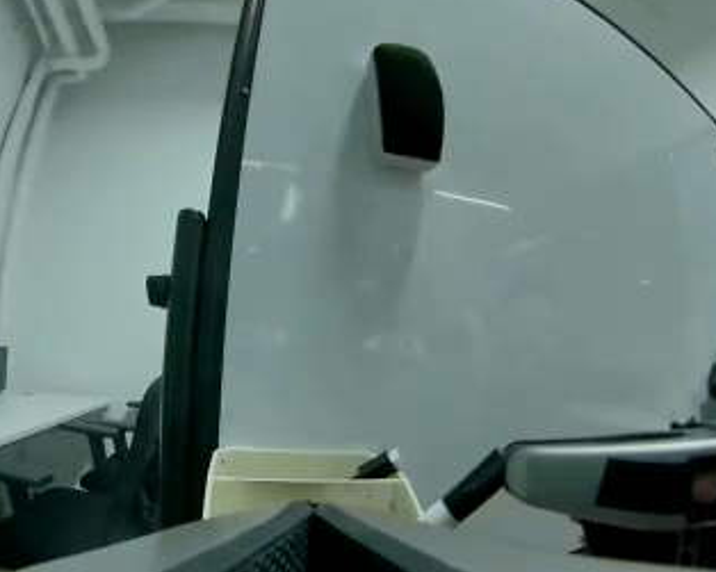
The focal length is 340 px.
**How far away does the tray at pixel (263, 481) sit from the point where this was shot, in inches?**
7

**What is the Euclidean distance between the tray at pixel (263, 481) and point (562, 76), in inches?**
22

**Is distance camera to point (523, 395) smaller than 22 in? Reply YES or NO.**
YES.

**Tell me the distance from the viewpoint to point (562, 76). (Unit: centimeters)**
41

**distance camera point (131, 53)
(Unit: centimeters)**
174

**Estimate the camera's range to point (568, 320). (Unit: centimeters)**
33

